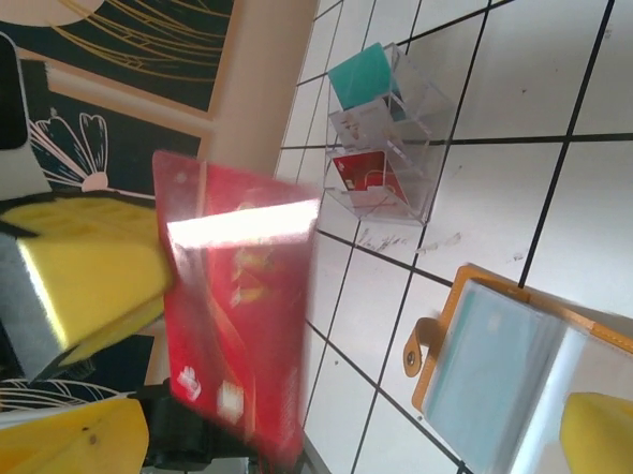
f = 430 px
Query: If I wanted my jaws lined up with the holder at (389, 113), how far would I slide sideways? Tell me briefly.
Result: Something like 1.2 in to the right.
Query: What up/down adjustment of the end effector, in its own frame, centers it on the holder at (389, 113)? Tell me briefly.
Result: About 1.3 in up.
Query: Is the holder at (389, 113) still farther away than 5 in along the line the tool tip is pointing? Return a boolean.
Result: True
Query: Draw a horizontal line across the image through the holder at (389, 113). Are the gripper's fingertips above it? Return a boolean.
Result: False.
